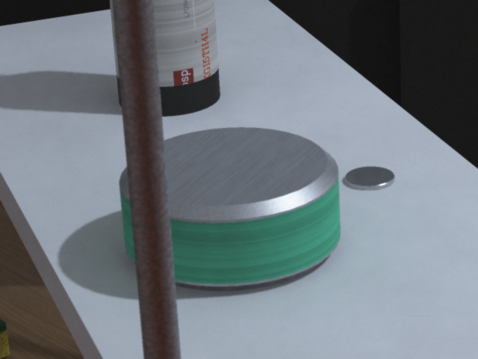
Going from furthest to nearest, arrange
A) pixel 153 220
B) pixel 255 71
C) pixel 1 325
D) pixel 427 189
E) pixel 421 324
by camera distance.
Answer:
pixel 1 325 → pixel 255 71 → pixel 427 189 → pixel 421 324 → pixel 153 220

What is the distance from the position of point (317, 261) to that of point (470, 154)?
1.614ft

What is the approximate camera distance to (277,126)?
78.6cm

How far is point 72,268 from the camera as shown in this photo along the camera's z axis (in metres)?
0.661

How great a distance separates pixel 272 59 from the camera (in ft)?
2.857

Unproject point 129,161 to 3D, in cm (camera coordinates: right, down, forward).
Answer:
(-3.0, -0.5, 47.3)

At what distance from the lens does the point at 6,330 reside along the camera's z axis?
1.231m

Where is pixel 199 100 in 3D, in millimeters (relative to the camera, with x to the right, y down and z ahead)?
(-19, -37, 807)

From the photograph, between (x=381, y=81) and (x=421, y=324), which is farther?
(x=381, y=81)

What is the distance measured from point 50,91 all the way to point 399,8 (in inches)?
12.35

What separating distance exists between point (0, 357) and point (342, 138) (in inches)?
19.41

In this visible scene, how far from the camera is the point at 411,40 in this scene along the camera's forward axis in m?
1.089

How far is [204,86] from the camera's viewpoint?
0.807 metres

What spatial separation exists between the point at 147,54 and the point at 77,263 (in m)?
0.219

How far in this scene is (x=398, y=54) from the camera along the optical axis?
1122mm

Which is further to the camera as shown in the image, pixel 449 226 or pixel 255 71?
pixel 255 71

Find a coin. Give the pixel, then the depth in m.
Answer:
(370,178), 0.720 m

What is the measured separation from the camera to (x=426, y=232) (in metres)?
0.674
